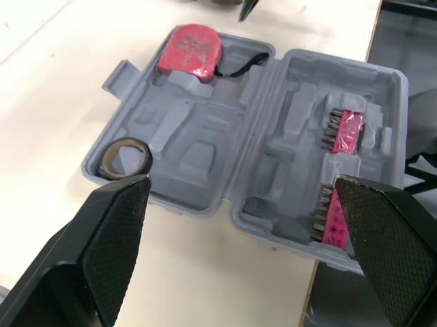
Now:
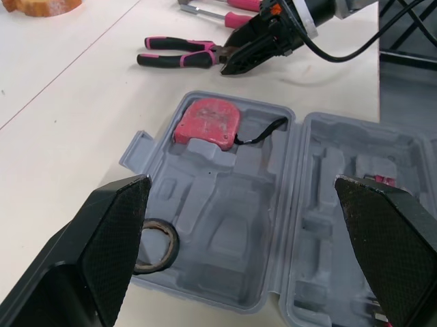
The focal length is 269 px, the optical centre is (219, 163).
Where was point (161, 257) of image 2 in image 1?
[134, 169]
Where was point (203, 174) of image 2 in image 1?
[181, 103]
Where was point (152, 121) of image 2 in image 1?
[141, 56]
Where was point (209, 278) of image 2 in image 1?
[174, 189]
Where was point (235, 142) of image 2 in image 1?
[215, 75]
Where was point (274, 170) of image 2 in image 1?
[245, 101]
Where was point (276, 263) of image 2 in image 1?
[232, 179]
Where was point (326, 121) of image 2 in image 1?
[305, 57]
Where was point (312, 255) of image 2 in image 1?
[268, 176]
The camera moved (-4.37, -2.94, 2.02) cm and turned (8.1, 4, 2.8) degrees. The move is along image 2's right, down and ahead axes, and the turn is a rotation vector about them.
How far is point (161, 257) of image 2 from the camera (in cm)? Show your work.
Match in image 1: (134, 169)
Lens distortion: small
Without the rotation = (134, 169) rotated by (-8.1, -4, -2.8) degrees = (113, 213)
Shift in x = 113 − 161 = -48 px
Pixels from centre = 113 − 219 = -106 px
Depth = (focal length × move right − pixels from centre × move ahead) ÷ shift = (269 × (-4.37) − (-106) × 2.02) ÷ (-48) = (-1175.53 − (-214.12)) ÷ (-48) = -961.41 ÷ (-48) = 20.0 cm
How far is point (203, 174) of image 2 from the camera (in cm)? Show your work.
Match in image 1: (181, 103)
Lens distortion: small
Without the rotation = (181, 103) rotated by (-8.1, -4, -2.8) degrees = (161, 144)
Shift in x = 161 − 203 = -42 px
Pixels from centre = 161 − 219 = -58 px
Depth = (focal length × move right − pixels from centre × move ahead) ÷ shift = (269 × (-4.37) − (-58) × 2.02) ÷ (-42) = (-1175.53 − (-117.16)) ÷ (-42) = -1058.37 ÷ (-42) = 25.2 cm
